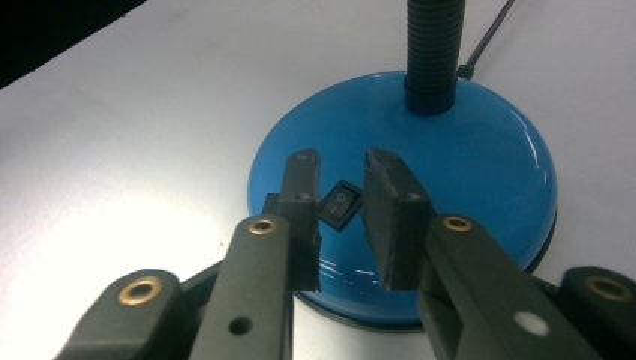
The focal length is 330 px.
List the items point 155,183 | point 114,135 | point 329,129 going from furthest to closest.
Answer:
1. point 114,135
2. point 155,183
3. point 329,129

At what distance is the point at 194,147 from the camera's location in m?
0.220

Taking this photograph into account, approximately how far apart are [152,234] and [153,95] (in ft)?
0.481

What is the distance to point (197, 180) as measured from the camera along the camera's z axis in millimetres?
200

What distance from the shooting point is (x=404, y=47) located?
23.8 cm

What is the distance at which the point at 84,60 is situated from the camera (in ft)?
1.170

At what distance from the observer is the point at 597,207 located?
139 mm

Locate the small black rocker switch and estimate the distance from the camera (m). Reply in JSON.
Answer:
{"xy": [339, 203], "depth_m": 0.136}

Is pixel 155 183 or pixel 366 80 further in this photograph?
pixel 155 183

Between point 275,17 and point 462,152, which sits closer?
point 462,152

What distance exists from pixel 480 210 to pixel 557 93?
0.364ft

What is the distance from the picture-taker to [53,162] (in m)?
0.246

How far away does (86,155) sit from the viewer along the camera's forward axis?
0.242 m

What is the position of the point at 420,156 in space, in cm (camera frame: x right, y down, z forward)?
(4.6, -1.0, 14.4)

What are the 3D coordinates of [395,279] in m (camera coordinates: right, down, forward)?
(0.020, 0.025, 0.082)

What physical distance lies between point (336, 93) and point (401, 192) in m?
0.118

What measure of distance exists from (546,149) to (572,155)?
3.1 cm

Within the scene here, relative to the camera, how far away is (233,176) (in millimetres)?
195
